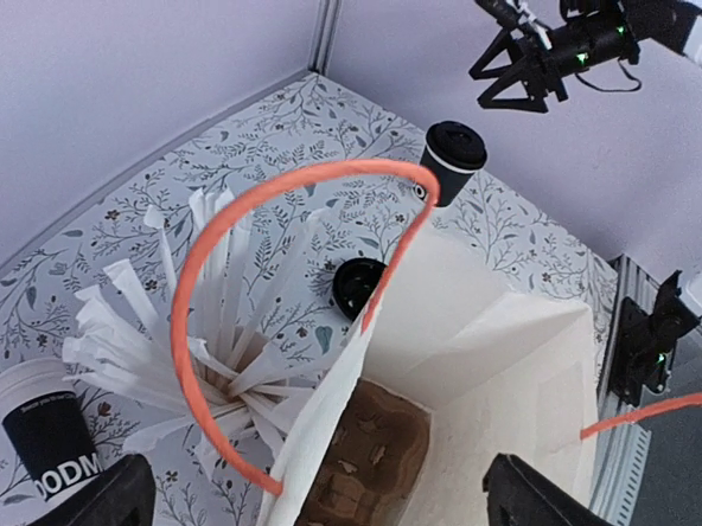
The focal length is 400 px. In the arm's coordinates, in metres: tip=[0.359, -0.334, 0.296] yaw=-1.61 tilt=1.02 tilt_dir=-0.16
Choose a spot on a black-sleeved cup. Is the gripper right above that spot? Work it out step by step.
Black-sleeved cup: pixel (36, 405)
Where the gripper would land: (299, 488)
Gap right in the picture ≈ -0.199 m
Gap up in the picture ≈ 0.048 m
Picture right, in the arm's axes = (cos(yaw), sin(yaw)) = (cos(-1.61), sin(-1.61)) = (-0.039, -0.999)
Picture up, in the arm's axes = (-sin(yaw), cos(yaw)) = (0.999, -0.039)
Move = gap right × picture right + gap up × picture up = -0.199 × (-0.039, -0.999) + 0.048 × (0.999, -0.039) = (0.056, 0.197) m
Goal = tip + move = (0.359, -0.334) + (0.056, 0.197) = (0.415, -0.137) m
Length of the move = √(0.056² + 0.197²) = 0.205 m
Lined up (within 0.02 m)? 0.205 ≥ 0.02, so no
